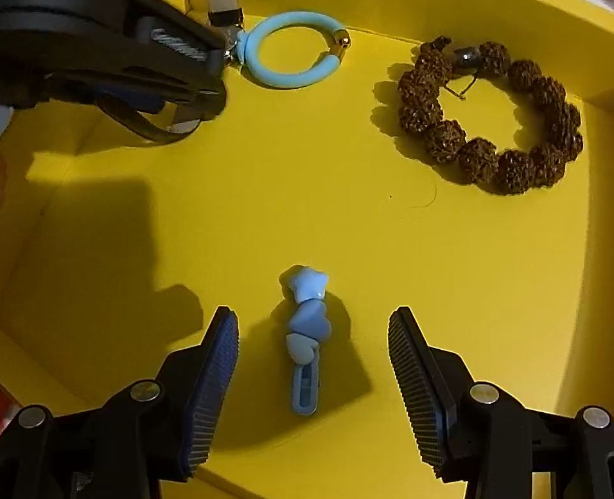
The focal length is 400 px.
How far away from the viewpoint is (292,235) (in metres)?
0.168

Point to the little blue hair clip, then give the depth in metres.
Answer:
[307,339], 0.140 metres

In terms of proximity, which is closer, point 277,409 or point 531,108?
point 277,409

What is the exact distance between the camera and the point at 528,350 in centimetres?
13.9

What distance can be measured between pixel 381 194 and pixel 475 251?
0.157ft

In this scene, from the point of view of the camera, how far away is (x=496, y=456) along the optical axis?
5.9 centimetres

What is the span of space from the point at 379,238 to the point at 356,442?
0.082 meters

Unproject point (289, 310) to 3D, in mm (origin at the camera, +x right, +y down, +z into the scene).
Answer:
(-7, 24, 156)

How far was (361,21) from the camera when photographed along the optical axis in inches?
8.11

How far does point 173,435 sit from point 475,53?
0.681ft

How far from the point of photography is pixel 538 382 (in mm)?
134

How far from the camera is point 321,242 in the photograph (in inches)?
6.50

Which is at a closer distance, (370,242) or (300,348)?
(300,348)

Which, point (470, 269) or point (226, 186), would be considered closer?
point (470, 269)

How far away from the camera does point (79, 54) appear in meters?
0.078

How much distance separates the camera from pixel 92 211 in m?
0.187

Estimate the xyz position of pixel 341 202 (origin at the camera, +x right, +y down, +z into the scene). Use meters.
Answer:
(0.015, -0.020, 0.171)

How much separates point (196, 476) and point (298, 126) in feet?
0.544
